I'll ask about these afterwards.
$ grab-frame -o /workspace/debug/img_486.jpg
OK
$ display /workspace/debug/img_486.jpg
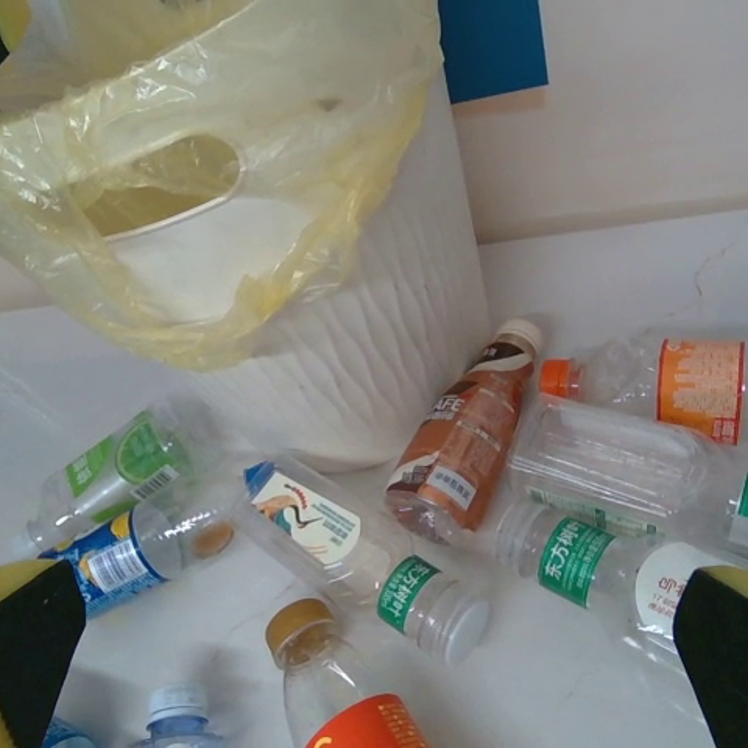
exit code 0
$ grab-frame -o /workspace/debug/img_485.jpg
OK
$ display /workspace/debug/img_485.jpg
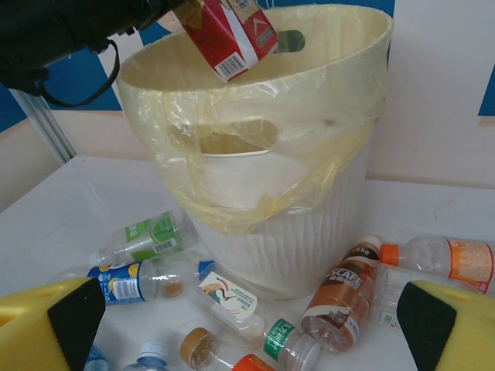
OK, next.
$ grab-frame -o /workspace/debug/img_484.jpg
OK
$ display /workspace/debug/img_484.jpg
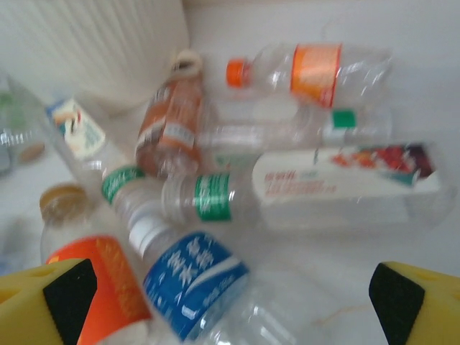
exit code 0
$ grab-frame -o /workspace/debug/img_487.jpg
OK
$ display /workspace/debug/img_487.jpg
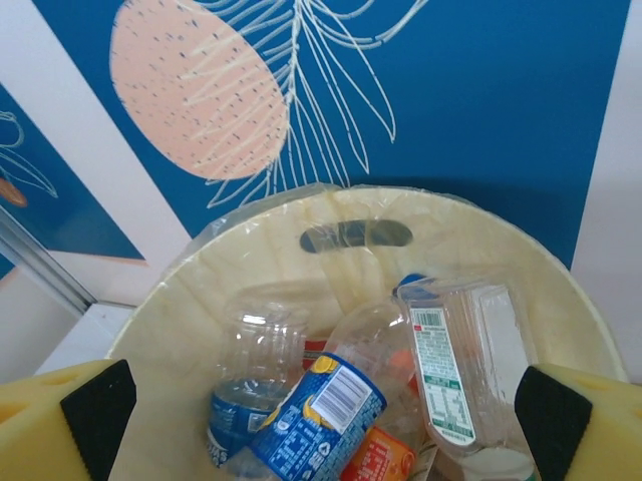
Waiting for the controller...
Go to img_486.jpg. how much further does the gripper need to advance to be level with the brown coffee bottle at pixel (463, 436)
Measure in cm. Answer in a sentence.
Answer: The remaining forward travel before the fingers are even with the brown coffee bottle at pixel (463, 436) is 24.1 cm.
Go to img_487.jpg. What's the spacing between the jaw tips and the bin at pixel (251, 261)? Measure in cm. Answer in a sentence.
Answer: The bin at pixel (251, 261) lies roughly 21.8 cm from the fingertips.
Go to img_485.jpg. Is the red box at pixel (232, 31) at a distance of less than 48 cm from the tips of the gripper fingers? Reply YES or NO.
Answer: YES.
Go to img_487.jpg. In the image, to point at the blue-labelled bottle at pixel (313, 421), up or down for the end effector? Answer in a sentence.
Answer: As shown by the wrist cam, the gripper reaches the blue-labelled bottle at pixel (313, 421) in aim by moving down.
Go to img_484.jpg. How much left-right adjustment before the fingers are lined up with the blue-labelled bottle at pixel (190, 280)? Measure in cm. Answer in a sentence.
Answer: Compared with the fingertips, the blue-labelled bottle at pixel (190, 280) sits off to the side by 2.6 cm left.
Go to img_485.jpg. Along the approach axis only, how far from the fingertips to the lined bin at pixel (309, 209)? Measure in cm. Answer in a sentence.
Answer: Depth-wise, along the approach, the lined bin at pixel (309, 209) lies in front of the fingers by 14.0 cm.
